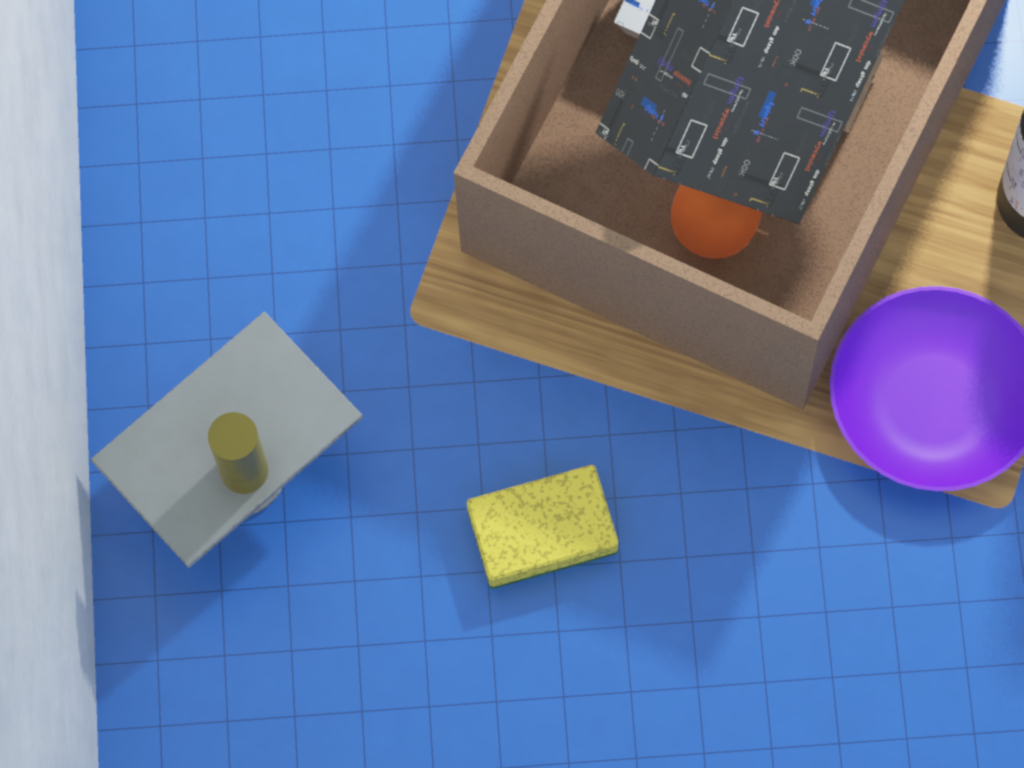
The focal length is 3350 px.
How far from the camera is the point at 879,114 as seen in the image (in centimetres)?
269.3

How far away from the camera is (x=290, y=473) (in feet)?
8.280

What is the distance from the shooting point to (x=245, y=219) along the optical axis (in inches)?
105.44

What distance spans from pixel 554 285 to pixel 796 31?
0.307 metres

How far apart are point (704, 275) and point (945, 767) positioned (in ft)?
1.370

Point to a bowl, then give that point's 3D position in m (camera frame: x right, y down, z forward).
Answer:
[932, 388], at (0.329, 0.004, 2.619)

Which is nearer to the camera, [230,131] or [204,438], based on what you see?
[204,438]

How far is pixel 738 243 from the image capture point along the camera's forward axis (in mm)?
2610

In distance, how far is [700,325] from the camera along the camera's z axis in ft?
8.377

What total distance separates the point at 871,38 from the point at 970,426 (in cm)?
32.6

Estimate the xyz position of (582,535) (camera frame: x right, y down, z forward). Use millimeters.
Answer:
(54, 116, 2561)

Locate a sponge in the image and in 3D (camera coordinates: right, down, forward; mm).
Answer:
[542,526], at (23, 109, 2564)

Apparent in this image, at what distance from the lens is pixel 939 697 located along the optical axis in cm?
254.8

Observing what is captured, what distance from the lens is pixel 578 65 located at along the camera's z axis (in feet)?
8.893

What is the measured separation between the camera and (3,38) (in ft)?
7.590

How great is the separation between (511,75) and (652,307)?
209 mm

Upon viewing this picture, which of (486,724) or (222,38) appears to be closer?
(486,724)

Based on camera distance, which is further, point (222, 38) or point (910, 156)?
point (222, 38)

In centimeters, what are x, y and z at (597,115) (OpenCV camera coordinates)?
(6.9, -21.6, 269.7)
